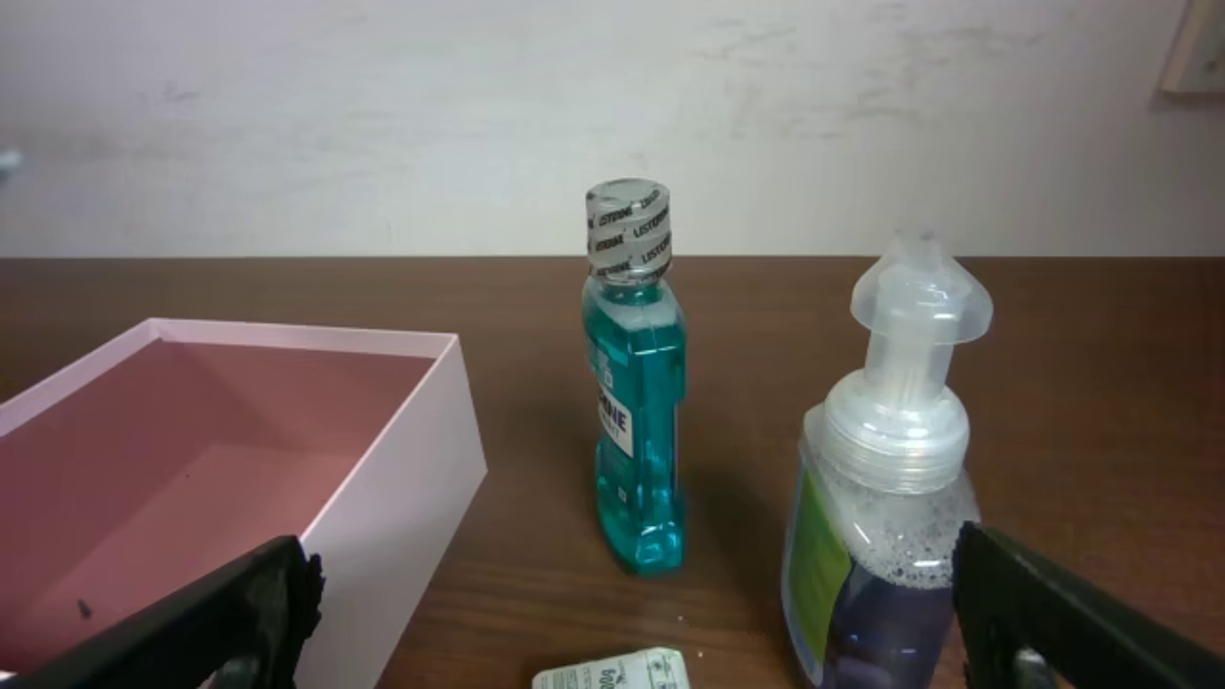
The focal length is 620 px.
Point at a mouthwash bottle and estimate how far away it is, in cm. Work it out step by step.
Pixel: (632, 309)
Endpoints: (597, 379), (685, 373)
Size in the image = √((685 − 597)² + (379 − 373)²) = 88 px
Actual size ≈ 3.6 cm
Distance = focal length × actual size ÷ size in the image = 620 × 3.6 ÷ 88 = 25.4 cm
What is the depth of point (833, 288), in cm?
54.4
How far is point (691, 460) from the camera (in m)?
0.36
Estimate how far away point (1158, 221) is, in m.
0.55
